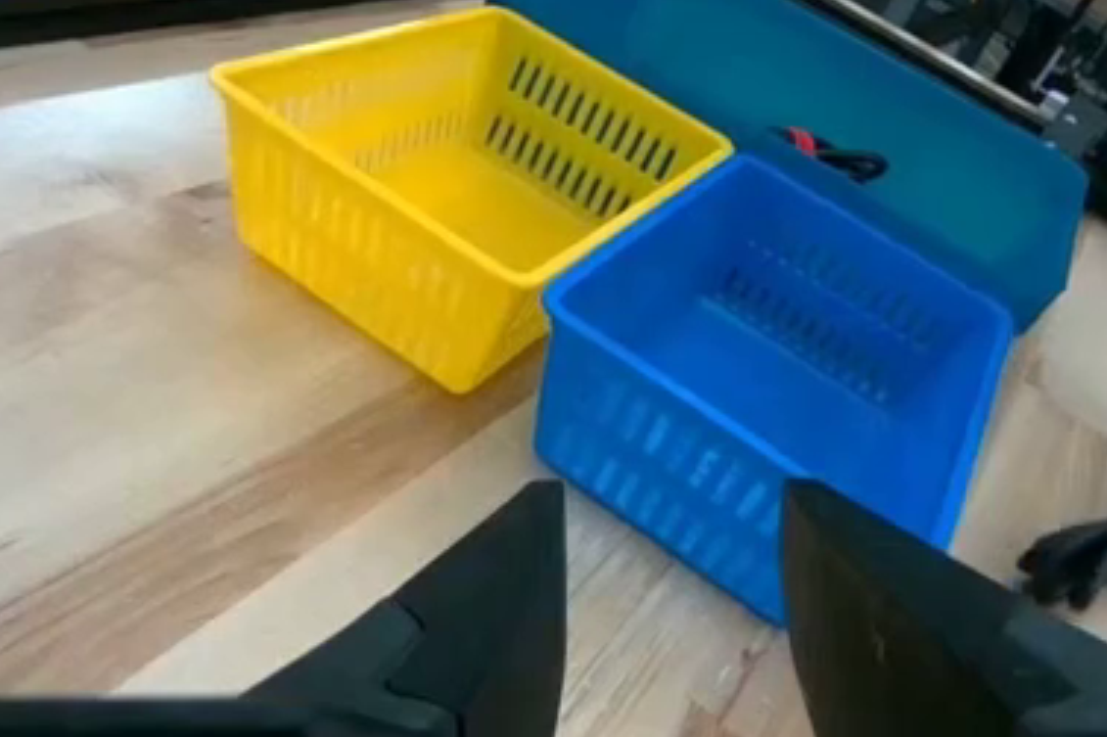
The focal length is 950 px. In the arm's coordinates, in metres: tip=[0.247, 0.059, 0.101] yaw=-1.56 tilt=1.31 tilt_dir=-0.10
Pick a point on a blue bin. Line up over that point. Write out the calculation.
Blue bin: pixel (776, 353)
Where the gripper would land: below the image
Offset right in the image ≈ 0.100 m
Offset up in the image ≈ 0.212 m
Image right, in the arm's axes = (cos(yaw), sin(yaw)) = (cos(-1.56), sin(-1.56)) = (0.011, -1.000)
Image up, in the arm's axes = (-sin(yaw), cos(yaw)) = (1.000, 0.011)
Move = offset right × image right + offset up × image up = 0.100 × (0.011, -1.000) + 0.212 × (1.000, 0.011) = (0.213, -0.098) m
Target = tip + move = (0.247, 0.059) + (0.213, -0.098) = (0.460, -0.039) m
Distance to move = √(0.213² + (-0.098)²) = 0.234 m
Already lined up (within 0.02 m)? 0.234 ≥ 0.02, so no
